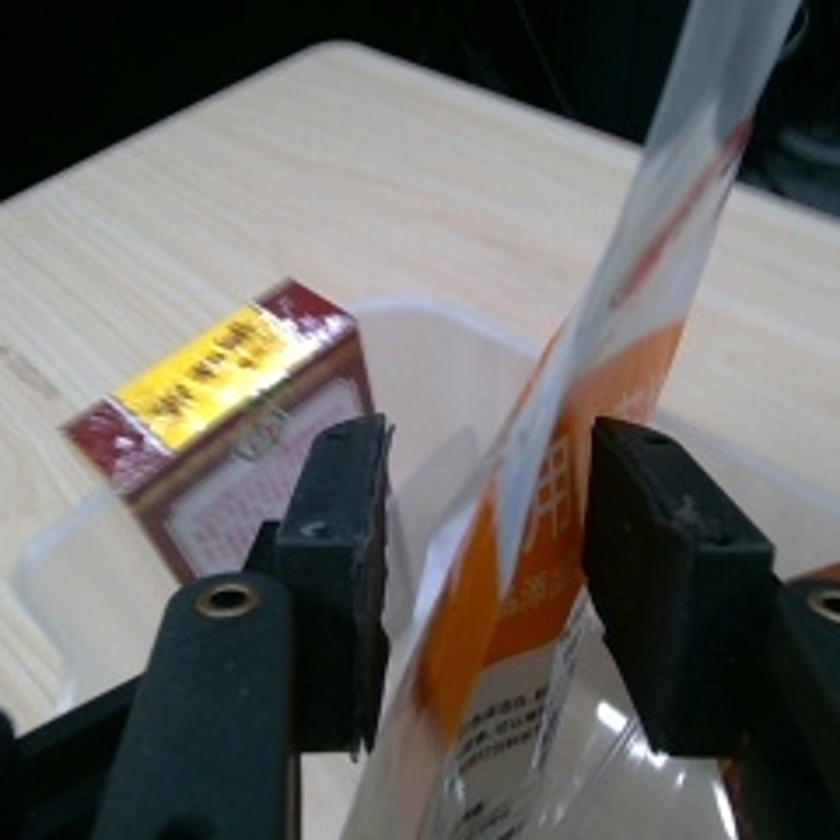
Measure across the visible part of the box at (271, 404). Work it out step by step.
Real span ~ 5.7 cm
Endpoints: (134, 510), (359, 337)
Span in the image = sqrt((359 - 134)**2 + (510 - 337)**2) = 284 px
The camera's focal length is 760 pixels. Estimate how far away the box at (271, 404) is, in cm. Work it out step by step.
Depth = focal length * real span / span in the image = 760 * 5.7 / 284 = 15.3 cm
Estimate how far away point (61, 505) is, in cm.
29.4
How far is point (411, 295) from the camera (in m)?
0.356
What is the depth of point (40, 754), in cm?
6.1
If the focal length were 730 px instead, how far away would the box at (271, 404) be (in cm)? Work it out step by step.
Depth = focal length * real span / span in the image = 730 * 5.7 / 284 = 14.7 cm
